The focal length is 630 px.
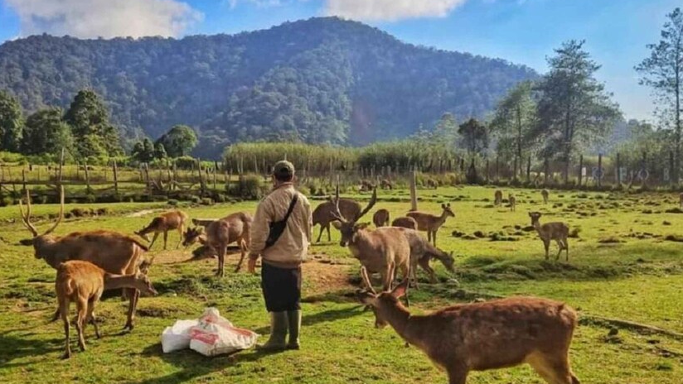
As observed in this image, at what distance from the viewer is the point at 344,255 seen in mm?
17393

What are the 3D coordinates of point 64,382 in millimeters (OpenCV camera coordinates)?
(-3362, 2317, 7544)

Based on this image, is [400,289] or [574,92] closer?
[400,289]

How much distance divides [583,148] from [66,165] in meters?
53.4

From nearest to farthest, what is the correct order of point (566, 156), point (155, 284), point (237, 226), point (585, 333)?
1. point (585, 333)
2. point (155, 284)
3. point (237, 226)
4. point (566, 156)

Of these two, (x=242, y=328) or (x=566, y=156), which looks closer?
(x=242, y=328)

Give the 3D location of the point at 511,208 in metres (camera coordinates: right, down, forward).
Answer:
(8.76, 0.88, 33.12)

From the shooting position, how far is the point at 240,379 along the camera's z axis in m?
7.68

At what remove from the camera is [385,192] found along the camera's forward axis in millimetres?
47402

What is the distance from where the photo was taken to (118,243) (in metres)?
11.4

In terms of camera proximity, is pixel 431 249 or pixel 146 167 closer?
pixel 431 249

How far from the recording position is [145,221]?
25.5 metres

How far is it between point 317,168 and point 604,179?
92.3 ft

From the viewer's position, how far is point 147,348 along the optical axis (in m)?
8.89

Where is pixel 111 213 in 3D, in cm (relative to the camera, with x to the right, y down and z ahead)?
(-1103, 105, 2997)

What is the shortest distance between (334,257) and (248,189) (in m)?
26.6

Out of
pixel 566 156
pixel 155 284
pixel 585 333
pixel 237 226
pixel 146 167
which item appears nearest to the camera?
pixel 585 333

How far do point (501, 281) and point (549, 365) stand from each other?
7.81m

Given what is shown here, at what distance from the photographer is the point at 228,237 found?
48.5 feet

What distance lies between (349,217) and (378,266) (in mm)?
10017

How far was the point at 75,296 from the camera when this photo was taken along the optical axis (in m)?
8.69

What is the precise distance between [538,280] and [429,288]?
2628mm

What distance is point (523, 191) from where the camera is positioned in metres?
50.7
